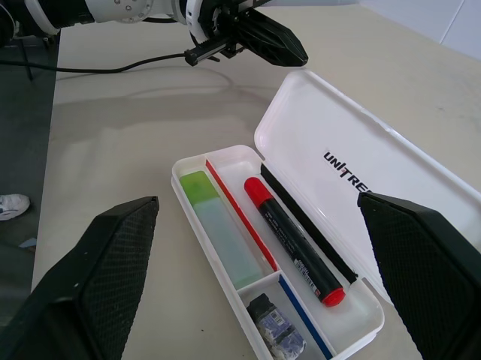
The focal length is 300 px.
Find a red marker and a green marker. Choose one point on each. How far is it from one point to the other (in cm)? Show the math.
Red marker: at (318, 275), depth ≈ 20.2 cm
Green marker: at (241, 265), depth ≈ 22.0 cm
Offset in the image plane ≈ 5.2 cm
Depth offset = 22.0 - 20.2 = 1.8 cm
Distance = √(offset in the image plane² + depth offset²) = √(5.2² + 1.8²) = 5.5 cm
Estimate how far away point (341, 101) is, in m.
0.214
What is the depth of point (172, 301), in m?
0.199
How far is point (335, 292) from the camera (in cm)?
19.5
